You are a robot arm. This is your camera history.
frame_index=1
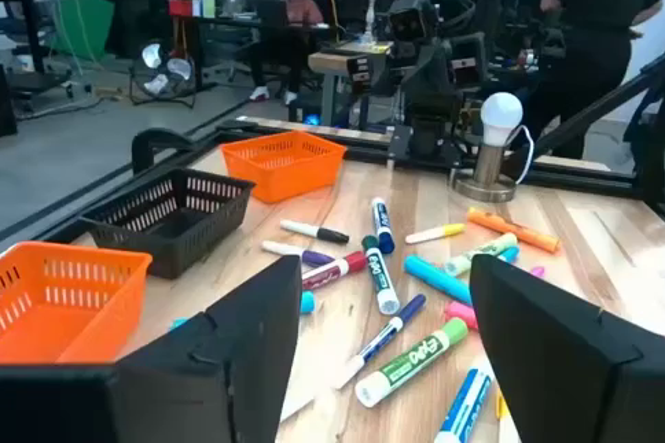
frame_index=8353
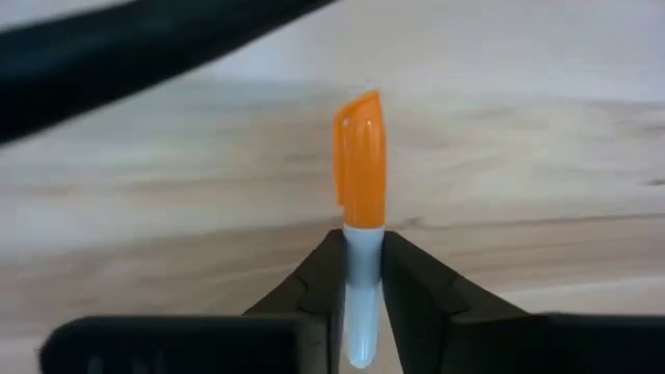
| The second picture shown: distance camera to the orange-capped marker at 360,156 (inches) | 3.8 |
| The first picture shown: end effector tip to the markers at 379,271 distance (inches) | 13.2 |
